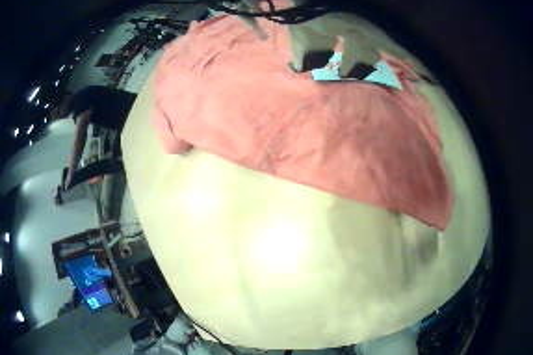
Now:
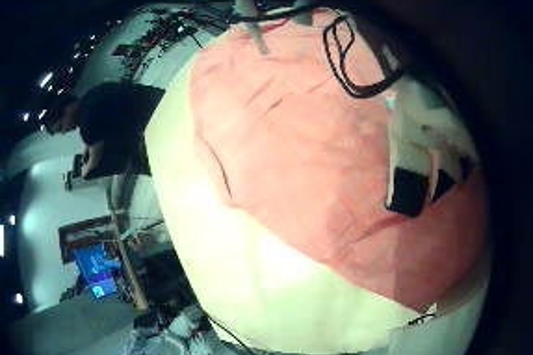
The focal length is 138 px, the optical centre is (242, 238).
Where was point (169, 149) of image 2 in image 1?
[139, 148]
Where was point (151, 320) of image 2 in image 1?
[147, 329]
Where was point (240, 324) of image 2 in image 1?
[220, 320]
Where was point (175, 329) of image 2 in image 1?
[172, 336]
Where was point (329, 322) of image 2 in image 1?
[307, 310]
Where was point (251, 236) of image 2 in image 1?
[208, 218]
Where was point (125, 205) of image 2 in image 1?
[115, 216]
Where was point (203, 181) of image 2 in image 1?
[164, 171]
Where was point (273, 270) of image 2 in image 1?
[234, 252]
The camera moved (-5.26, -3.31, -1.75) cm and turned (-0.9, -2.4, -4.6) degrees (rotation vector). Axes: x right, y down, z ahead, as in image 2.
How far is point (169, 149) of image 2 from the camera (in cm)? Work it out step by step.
Match in image 1: (139, 148)
Lens distortion: too large to triangulate
Estimated depth ≈ 28.7 cm
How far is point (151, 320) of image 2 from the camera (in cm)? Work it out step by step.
Match in image 1: (147, 329)
Lens distortion: too large to triangulate
Estimated depth ≈ 128.9 cm
